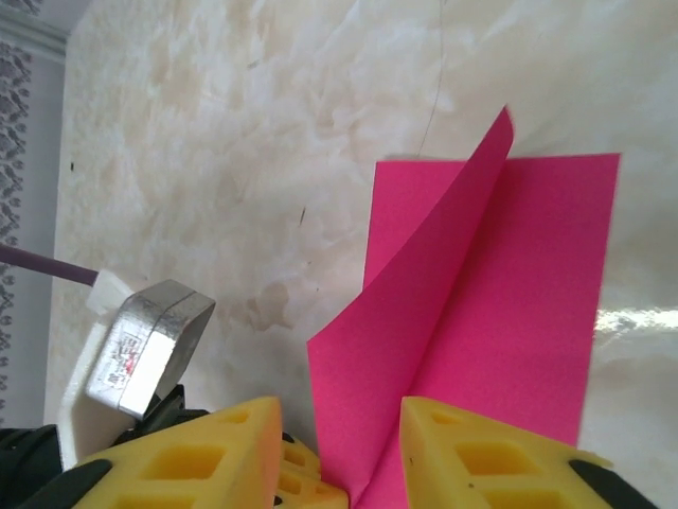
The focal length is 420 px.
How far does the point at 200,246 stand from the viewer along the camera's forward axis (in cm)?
30.1

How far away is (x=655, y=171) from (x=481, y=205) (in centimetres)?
5.1

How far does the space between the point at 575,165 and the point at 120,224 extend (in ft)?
1.335

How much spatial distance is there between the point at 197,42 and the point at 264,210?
0.581 ft

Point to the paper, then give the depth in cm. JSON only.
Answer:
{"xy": [487, 318], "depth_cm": 15.3}

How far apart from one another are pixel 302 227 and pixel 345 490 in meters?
0.130

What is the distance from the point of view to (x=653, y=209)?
0.123 meters

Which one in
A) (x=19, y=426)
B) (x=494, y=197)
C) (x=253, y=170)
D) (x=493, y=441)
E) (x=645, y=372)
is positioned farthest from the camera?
(x=19, y=426)

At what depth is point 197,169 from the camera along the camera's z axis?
1.028ft

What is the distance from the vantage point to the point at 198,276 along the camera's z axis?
0.300 metres

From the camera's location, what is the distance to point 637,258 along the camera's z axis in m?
0.124

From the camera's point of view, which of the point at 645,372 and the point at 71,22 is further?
the point at 71,22

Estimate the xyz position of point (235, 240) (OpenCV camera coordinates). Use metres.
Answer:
(-0.067, -0.012, 0.270)

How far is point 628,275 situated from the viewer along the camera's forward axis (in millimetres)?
126

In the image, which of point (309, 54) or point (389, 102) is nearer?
point (389, 102)

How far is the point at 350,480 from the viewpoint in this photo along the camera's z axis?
0.183 meters

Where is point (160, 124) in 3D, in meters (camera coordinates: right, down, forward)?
(-0.158, -0.119, 0.366)

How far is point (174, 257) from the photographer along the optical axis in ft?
1.078
